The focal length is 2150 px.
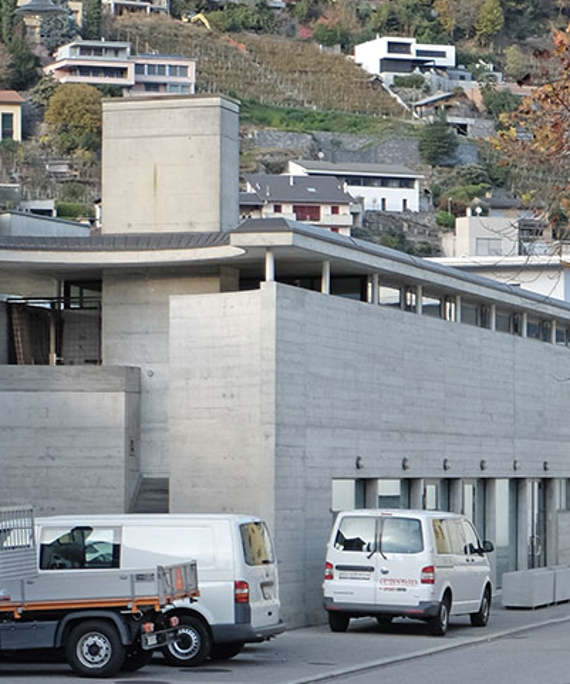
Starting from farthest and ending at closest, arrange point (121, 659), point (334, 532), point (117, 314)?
point (117, 314) > point (334, 532) > point (121, 659)

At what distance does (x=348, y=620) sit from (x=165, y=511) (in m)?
5.78

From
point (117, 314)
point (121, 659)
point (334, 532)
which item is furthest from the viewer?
point (117, 314)

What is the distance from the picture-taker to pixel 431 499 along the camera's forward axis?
5047 cm

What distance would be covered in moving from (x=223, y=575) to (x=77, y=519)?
256 centimetres

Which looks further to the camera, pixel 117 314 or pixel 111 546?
pixel 117 314

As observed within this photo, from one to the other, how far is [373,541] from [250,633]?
22.2ft

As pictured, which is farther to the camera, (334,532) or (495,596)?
(495,596)

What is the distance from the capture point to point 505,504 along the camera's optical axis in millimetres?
56960

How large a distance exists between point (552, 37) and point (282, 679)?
15.3 meters

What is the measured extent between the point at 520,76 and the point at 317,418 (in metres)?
26.8

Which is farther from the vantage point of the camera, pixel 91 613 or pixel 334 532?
pixel 334 532

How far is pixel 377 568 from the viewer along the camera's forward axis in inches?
1482

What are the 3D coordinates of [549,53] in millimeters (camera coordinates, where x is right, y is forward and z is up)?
(1947, 15805, 2125)

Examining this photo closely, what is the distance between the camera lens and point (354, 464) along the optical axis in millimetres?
45035

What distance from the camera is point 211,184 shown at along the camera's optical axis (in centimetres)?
4858

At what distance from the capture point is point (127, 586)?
29391 mm

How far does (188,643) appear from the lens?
31.0m

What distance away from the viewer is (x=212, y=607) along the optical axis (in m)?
31.1

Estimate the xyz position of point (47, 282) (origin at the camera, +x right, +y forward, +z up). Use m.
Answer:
(-5.65, 50.88, 1.42)

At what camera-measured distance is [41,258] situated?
4504 cm

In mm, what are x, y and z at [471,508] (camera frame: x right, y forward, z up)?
(4642, 54005, -4145)

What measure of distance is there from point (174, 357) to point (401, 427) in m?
7.83
